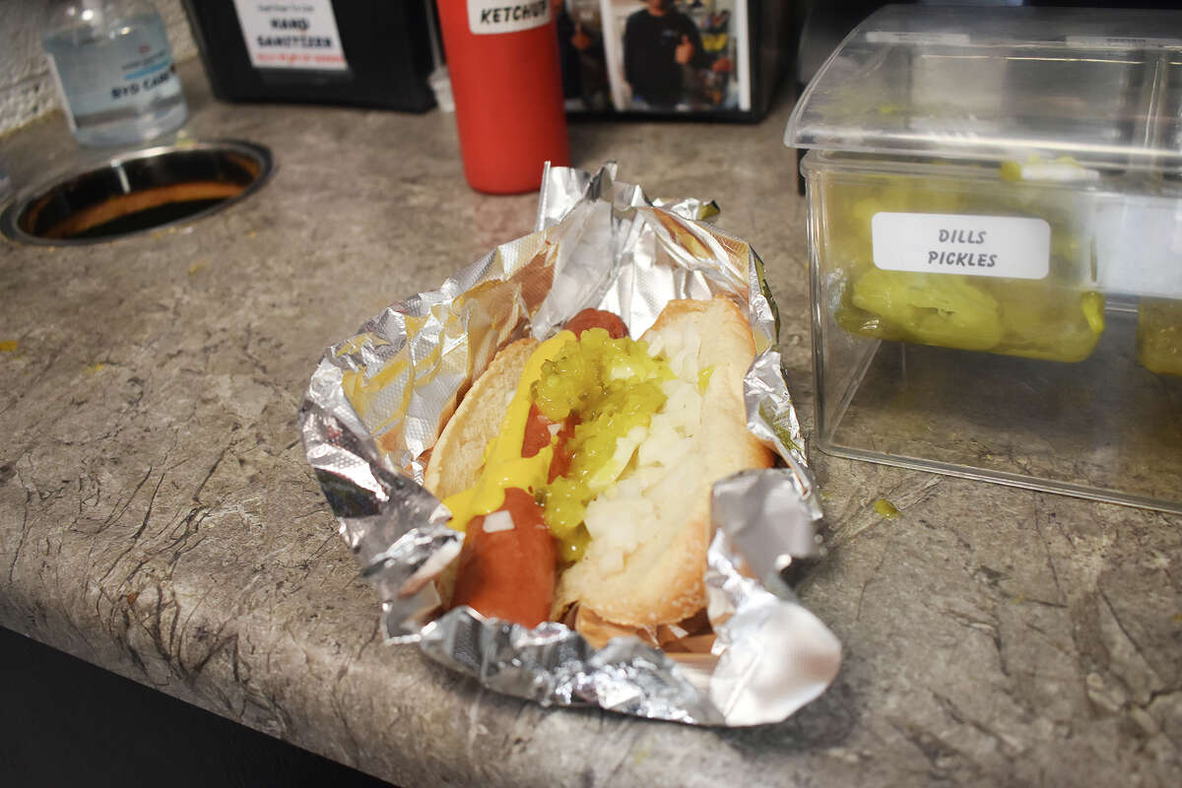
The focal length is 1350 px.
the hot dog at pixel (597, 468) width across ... 10.2 cm
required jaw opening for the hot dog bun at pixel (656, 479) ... 9.2 cm
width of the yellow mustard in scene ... 2.1 cm
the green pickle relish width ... 4.2 cm
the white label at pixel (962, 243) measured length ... 6.1 cm
